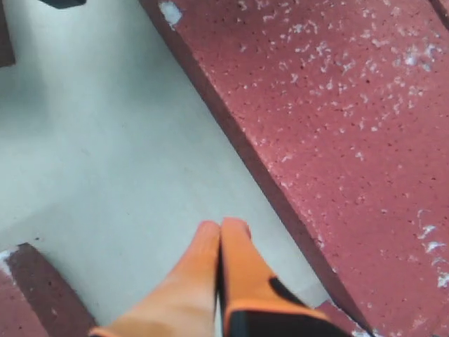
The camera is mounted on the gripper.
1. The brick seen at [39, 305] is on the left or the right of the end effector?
Left.
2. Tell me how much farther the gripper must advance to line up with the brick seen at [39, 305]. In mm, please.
20 mm.
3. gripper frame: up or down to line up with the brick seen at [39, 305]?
Down.
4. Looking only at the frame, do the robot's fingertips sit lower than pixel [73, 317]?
No.
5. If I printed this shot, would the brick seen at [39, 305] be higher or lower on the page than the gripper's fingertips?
Lower.
